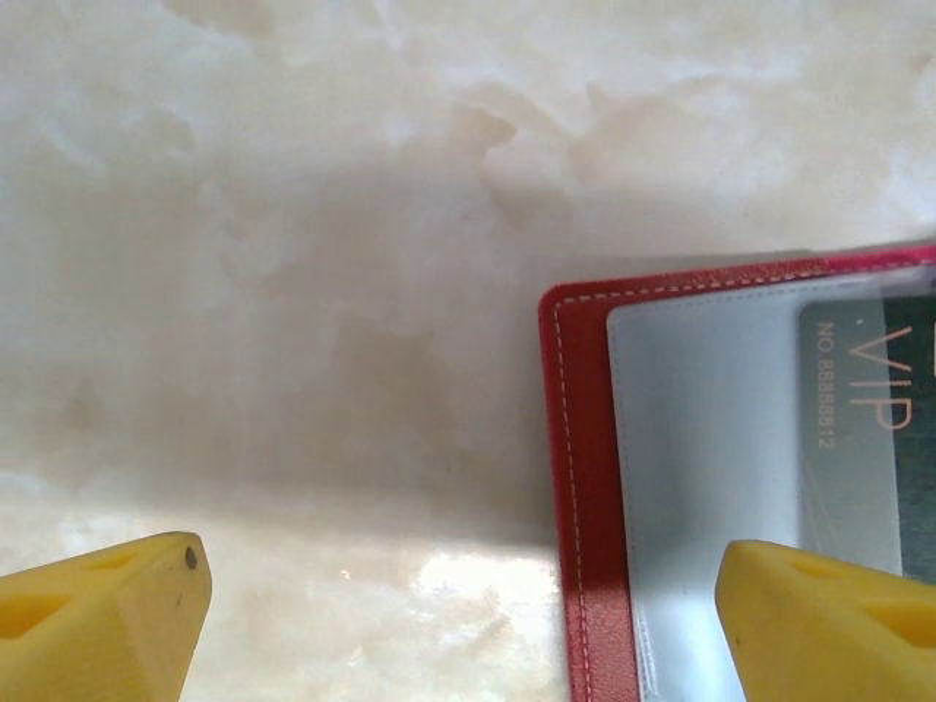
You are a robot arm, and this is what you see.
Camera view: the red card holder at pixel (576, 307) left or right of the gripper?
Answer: Right
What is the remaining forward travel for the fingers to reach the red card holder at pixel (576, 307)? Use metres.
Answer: 0.042 metres
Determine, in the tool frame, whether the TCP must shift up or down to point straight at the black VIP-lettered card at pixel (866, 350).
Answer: Up
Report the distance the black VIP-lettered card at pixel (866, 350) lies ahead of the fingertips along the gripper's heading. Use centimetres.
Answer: 3.5 centimetres
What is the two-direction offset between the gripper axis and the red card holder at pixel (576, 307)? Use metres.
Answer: Right by 0.023 metres and up by 0.029 metres
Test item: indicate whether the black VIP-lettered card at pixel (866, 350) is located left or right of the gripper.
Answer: Right
